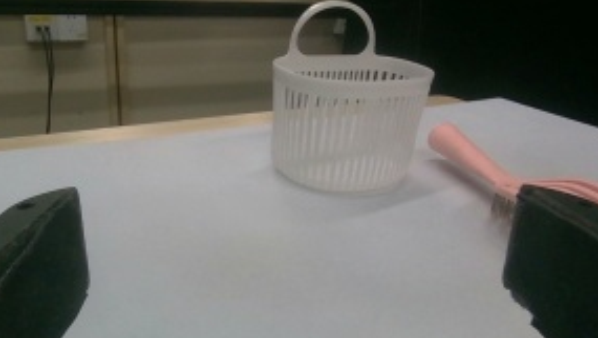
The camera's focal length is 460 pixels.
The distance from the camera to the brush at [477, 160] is 411 mm.
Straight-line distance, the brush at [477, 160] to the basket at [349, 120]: 136 mm.
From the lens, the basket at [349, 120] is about 345 mm away.
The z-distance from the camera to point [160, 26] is 1436 mm.
